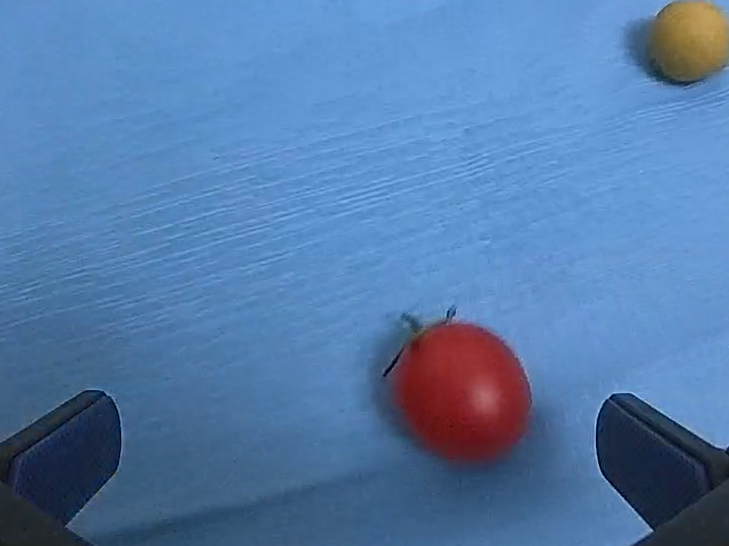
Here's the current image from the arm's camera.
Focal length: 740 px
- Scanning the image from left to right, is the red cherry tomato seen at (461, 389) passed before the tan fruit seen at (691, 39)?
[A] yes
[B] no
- A
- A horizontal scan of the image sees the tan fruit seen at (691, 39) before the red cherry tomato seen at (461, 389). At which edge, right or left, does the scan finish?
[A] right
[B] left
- B
